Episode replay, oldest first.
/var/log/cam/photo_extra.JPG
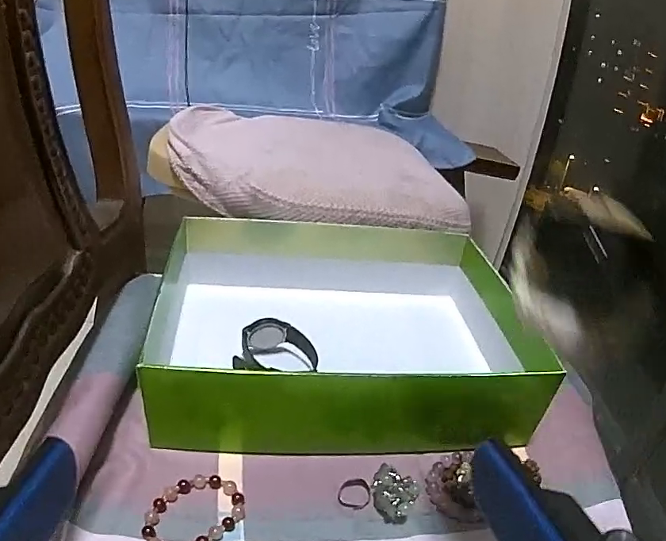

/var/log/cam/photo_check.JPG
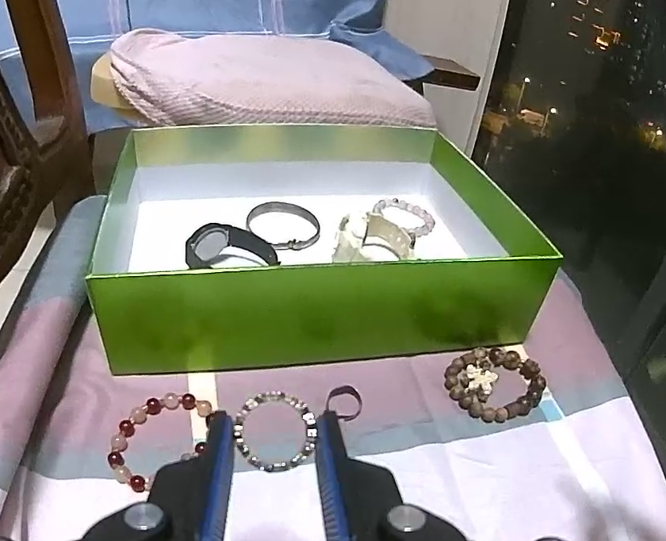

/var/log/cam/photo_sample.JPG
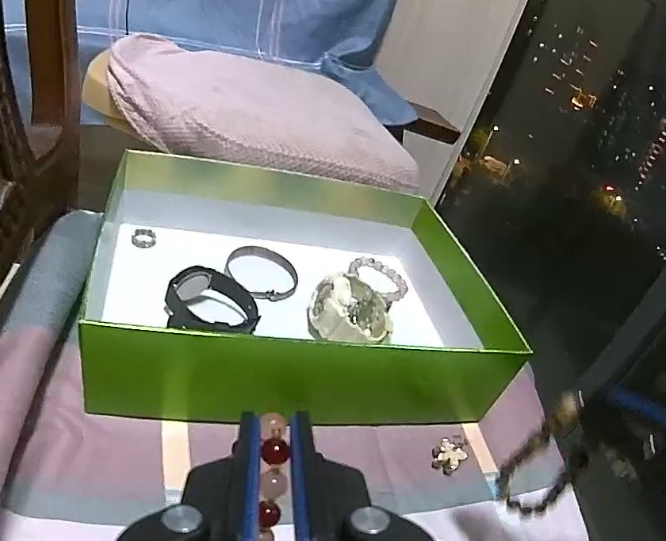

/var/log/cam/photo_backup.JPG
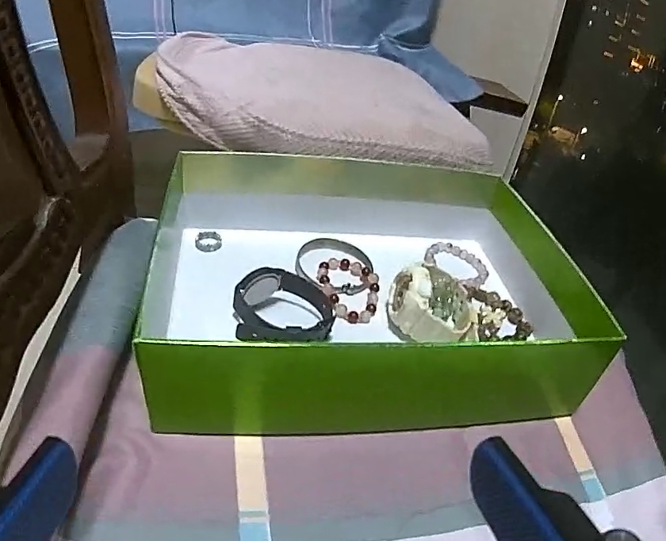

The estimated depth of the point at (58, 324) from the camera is 24.7 cm.
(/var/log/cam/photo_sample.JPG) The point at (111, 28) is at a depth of 79.9 cm.
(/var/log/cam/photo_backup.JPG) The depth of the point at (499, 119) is 120.7 cm.
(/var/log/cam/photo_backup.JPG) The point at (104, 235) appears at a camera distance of 30.8 cm.
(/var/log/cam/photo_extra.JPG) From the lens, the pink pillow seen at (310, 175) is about 53.9 cm away.
